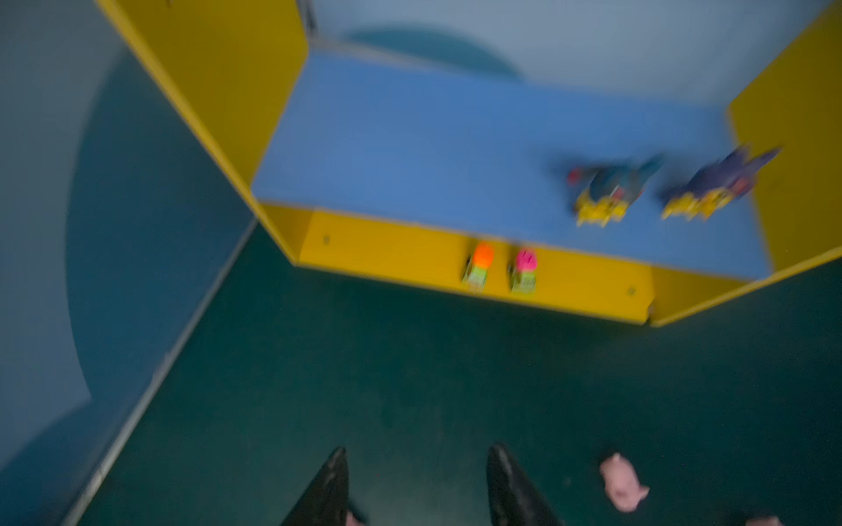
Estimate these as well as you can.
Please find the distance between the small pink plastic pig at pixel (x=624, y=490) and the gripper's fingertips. Around 33.1 centimeters
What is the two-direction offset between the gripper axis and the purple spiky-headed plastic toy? Right by 23.5 centimeters, up by 5.3 centimeters
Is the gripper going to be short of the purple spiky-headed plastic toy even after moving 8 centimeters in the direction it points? Yes
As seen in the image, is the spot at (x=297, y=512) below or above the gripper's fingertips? Below
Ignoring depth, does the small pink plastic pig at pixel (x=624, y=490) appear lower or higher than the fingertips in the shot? Lower
